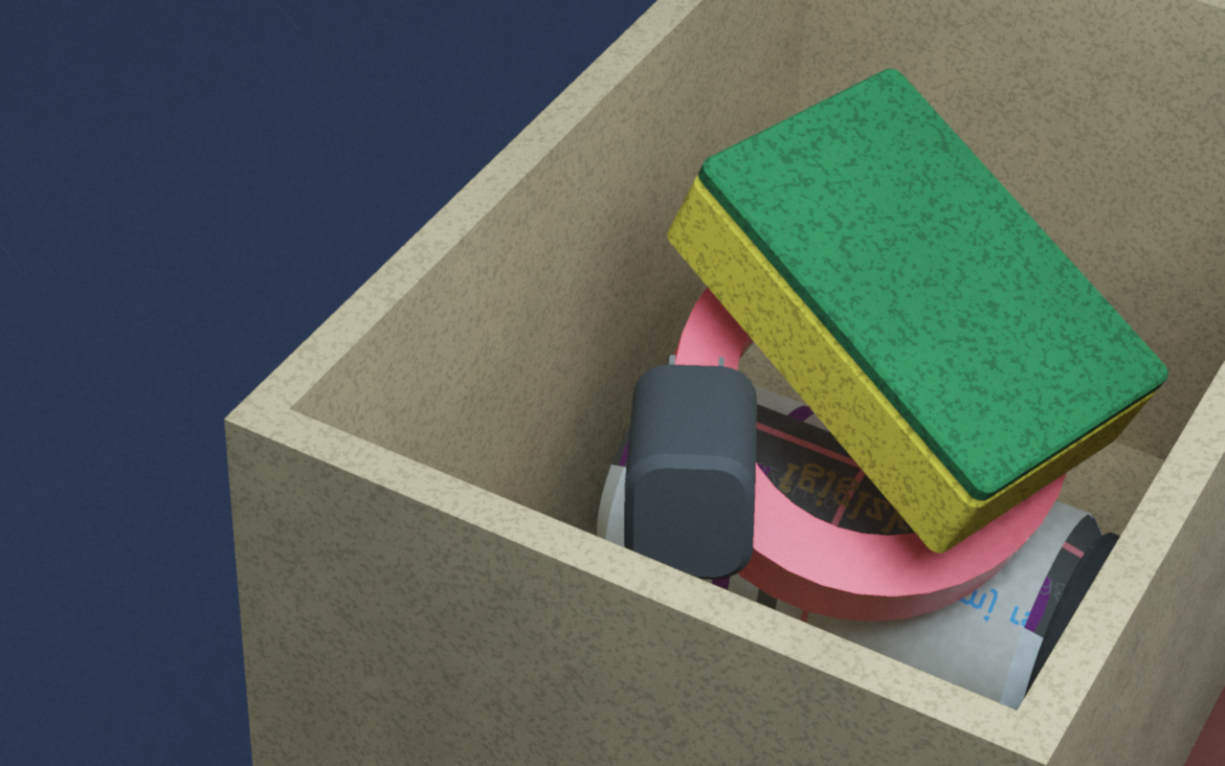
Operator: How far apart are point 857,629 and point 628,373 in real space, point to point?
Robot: 11.3 cm.
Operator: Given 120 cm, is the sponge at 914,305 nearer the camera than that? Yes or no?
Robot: Yes.
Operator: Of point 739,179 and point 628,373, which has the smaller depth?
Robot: Point 739,179.
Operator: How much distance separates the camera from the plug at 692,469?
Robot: 61.6 cm.
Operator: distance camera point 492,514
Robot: 56.9 cm.
